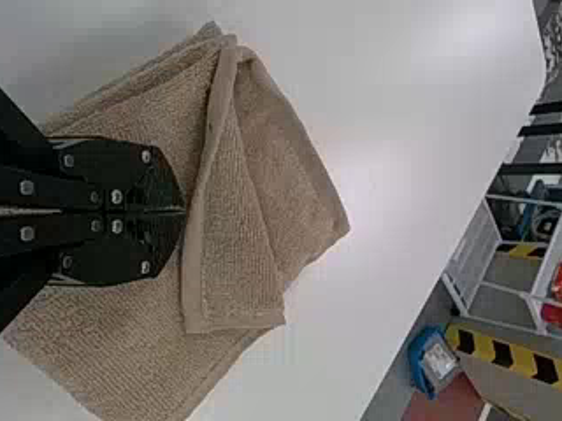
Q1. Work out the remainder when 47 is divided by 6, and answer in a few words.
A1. The remainder is 5.

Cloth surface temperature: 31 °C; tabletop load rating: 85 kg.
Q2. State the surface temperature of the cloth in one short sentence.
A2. The cloth's surface temperature is 31 °C.

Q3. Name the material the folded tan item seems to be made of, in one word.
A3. Fabric

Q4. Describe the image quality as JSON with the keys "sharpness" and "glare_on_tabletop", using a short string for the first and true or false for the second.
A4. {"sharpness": "slightly soft", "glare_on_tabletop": true}

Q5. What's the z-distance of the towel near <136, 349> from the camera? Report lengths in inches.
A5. 9.2

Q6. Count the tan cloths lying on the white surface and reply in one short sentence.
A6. There is one tan cloth on the white surface.

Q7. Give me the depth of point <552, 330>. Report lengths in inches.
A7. 64.9

